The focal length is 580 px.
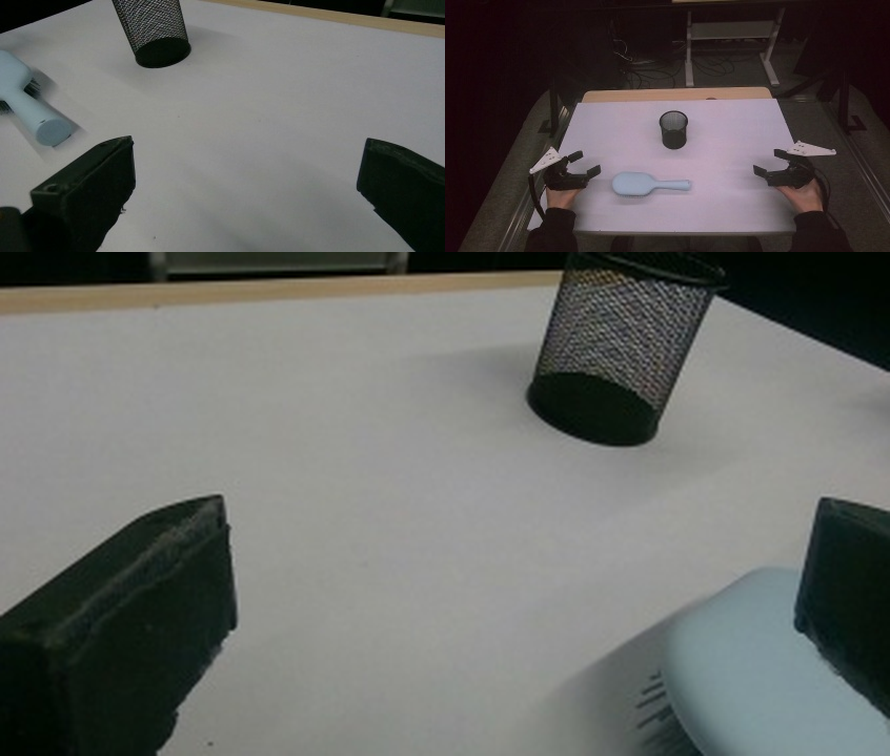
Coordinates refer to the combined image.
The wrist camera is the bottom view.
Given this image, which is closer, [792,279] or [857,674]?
[857,674]

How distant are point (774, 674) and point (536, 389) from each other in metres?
0.221

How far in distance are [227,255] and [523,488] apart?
1.600 meters

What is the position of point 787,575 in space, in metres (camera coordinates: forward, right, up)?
(0.201, 0.121, -0.025)

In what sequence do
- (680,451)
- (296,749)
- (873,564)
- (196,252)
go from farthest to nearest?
(196,252) > (680,451) > (296,749) > (873,564)

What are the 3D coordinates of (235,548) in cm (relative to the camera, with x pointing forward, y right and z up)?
(21.9, -7.8, -1.7)

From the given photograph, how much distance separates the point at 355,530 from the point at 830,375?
19.02 inches

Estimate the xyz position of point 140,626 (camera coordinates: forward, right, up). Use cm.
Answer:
(6.6, -3.4, -1.4)

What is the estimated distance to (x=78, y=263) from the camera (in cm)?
117.1

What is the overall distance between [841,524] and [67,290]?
1.557ft

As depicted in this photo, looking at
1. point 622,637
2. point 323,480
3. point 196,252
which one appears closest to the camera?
point 622,637

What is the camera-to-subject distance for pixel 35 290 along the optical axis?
386mm

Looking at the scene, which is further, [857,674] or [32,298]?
[32,298]

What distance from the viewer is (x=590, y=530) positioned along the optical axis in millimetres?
265

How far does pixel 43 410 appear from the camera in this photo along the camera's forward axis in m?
0.263

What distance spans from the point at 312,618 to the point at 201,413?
0.455ft

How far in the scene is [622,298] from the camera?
28.1 cm

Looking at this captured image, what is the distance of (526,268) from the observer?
1.736m

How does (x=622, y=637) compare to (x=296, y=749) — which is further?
(x=622, y=637)

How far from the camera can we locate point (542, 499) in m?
0.278

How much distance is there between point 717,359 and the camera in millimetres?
478

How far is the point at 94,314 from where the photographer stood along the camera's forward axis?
34.2 cm

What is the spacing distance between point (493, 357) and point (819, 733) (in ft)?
1.003
